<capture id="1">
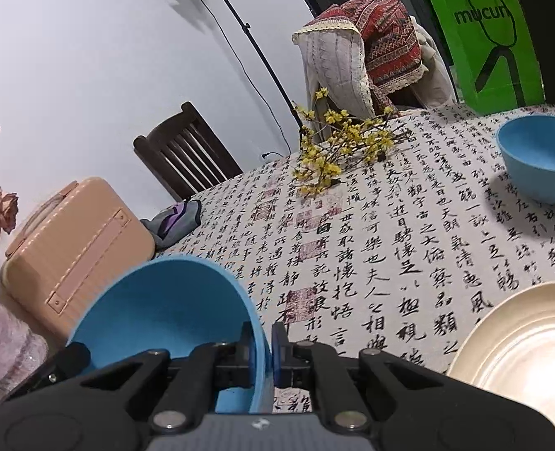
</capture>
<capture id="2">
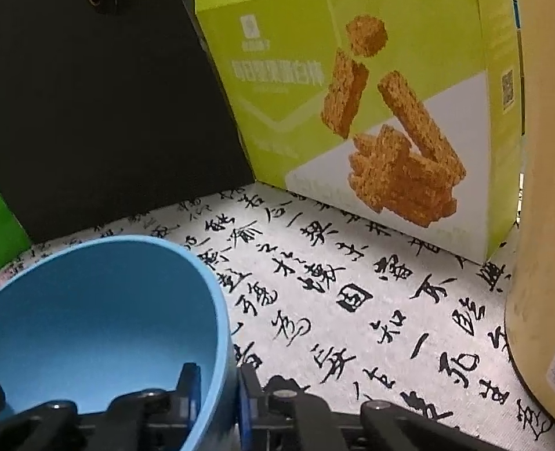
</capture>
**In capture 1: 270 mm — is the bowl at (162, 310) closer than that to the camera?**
Yes.

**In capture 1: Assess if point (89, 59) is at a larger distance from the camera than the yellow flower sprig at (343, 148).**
Yes.

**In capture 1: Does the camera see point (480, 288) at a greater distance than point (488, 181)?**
No.

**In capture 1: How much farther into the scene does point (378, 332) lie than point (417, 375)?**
209 mm.

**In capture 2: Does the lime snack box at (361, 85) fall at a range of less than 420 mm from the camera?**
Yes.

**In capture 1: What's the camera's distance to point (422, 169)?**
458 mm.

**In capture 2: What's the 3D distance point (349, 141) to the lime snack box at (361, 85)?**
44 mm.

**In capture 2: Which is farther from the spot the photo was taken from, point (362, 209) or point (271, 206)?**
Point (271, 206).

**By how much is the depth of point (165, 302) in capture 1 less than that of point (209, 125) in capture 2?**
170 mm.

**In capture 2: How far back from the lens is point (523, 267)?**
169 mm.

